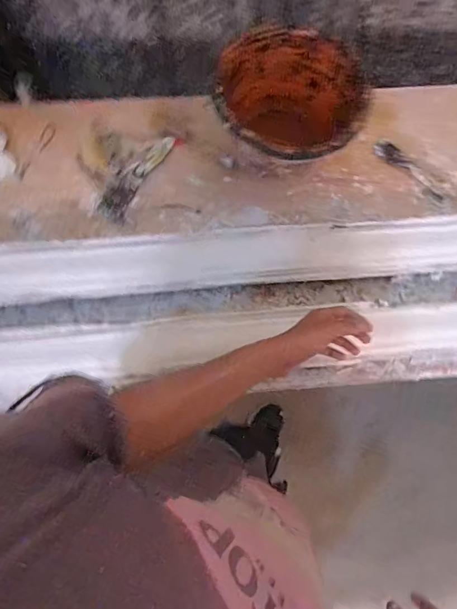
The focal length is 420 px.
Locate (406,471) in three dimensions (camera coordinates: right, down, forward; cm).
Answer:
(71.5, 67.2, 166.9)

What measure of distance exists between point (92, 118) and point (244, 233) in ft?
1.292

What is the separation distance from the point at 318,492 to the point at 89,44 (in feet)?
5.794

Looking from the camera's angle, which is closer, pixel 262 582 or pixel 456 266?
pixel 262 582

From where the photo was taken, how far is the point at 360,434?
5.587ft

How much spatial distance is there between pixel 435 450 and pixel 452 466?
86 millimetres

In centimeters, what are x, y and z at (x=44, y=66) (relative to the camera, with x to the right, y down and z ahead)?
(-51.6, -66.8, 116.7)

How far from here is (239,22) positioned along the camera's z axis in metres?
1.203

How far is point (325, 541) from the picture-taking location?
166.5 centimetres

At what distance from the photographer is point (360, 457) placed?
169.5 cm

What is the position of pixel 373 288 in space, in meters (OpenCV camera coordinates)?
(0.265, -0.030, 0.759)

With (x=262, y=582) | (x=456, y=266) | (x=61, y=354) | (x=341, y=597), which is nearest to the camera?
(x=262, y=582)

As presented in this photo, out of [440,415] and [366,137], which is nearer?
[366,137]

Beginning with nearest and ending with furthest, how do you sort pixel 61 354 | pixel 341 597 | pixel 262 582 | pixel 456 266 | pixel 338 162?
1. pixel 262 582
2. pixel 61 354
3. pixel 456 266
4. pixel 338 162
5. pixel 341 597

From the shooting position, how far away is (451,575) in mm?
1545

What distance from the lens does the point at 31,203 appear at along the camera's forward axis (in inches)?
30.47

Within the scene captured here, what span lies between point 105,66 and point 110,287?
0.876 m

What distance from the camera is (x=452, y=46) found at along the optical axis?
4.063 feet

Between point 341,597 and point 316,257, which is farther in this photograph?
point 341,597

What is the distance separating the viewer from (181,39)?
1249 millimetres

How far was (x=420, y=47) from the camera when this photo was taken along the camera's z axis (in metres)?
1.237

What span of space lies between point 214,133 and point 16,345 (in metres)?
0.522

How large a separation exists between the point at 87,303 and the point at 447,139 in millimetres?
776
